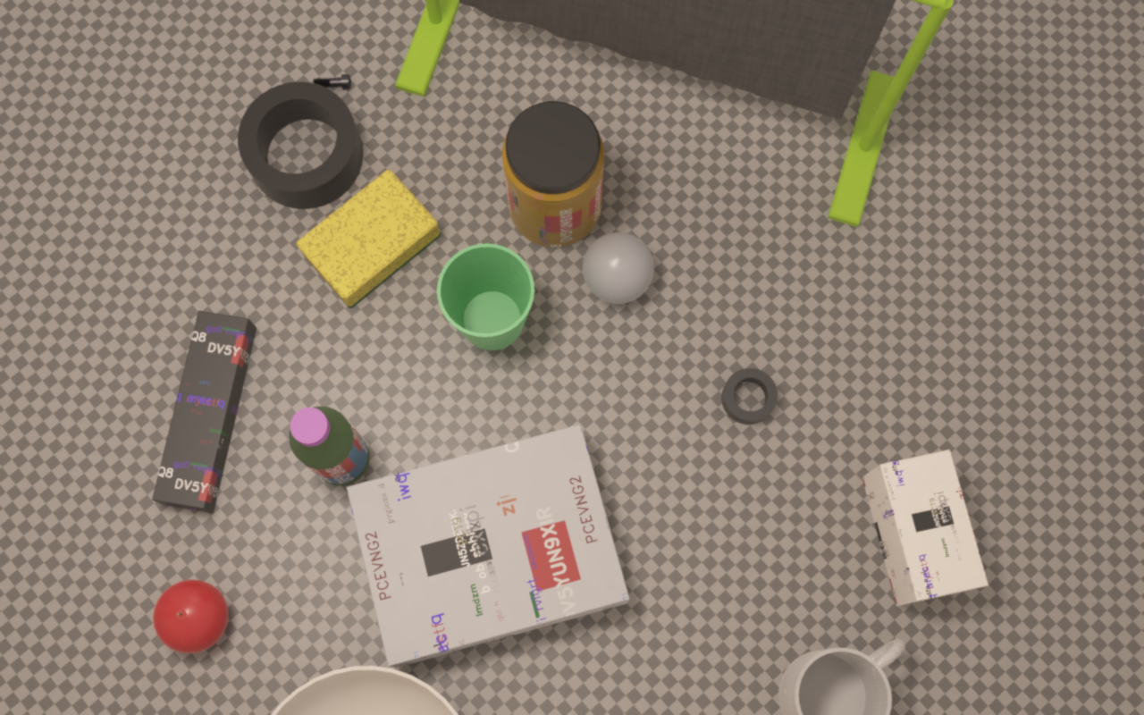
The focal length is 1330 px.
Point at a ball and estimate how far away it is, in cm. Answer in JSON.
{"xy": [618, 267], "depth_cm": 120.9}
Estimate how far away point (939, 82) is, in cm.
132.4
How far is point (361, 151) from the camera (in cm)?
129.3
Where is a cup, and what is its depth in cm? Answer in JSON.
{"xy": [486, 294], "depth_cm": 126.7}
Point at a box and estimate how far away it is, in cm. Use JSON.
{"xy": [486, 546], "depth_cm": 115.2}
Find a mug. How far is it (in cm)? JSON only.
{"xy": [839, 682], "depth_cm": 118.1}
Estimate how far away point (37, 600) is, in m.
1.20
